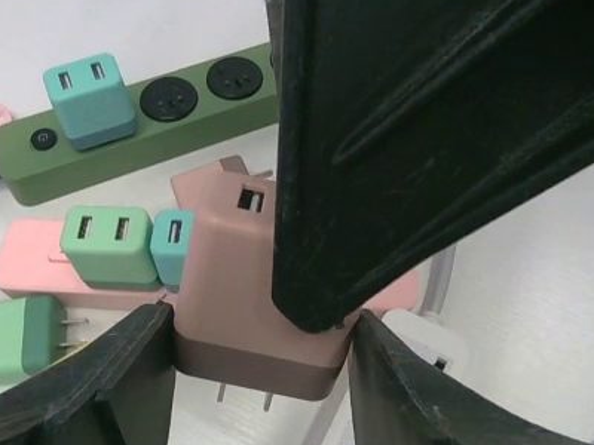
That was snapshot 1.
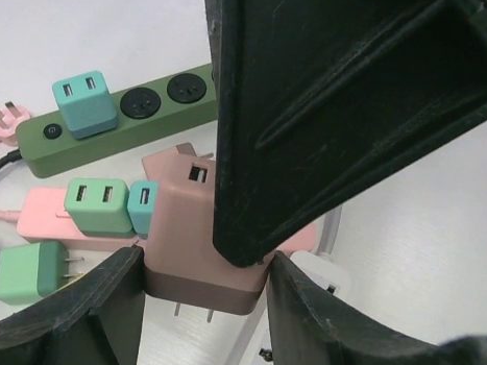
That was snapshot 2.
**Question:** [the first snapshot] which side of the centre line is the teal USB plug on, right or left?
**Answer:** left

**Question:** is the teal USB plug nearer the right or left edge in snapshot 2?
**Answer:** left

